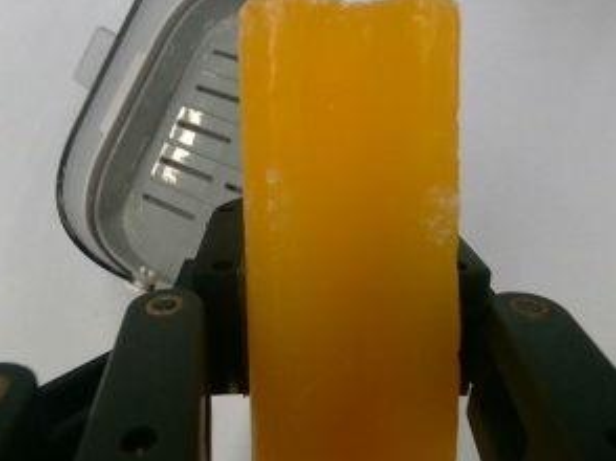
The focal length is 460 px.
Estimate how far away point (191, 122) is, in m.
0.178
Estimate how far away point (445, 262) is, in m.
0.073
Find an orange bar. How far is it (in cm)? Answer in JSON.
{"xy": [350, 63], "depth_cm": 6.9}
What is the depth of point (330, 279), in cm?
7.2
